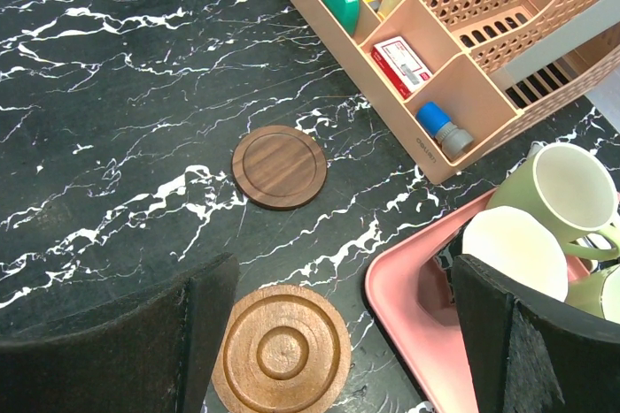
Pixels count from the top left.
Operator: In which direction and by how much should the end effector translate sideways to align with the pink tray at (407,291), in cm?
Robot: 5.0 centimetres right
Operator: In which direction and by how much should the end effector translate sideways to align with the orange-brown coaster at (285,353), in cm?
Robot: 5.3 centimetres left
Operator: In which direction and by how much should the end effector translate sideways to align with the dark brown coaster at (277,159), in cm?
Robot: 7.1 centimetres left
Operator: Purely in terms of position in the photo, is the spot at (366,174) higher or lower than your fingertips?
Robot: higher
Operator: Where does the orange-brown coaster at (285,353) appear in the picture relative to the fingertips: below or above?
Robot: below
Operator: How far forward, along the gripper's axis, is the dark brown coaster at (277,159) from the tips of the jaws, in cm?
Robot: 19.6 centimetres
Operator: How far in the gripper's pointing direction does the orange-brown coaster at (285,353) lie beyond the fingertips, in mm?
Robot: 31 millimetres
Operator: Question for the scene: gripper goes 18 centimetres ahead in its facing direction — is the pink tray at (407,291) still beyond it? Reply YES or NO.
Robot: NO
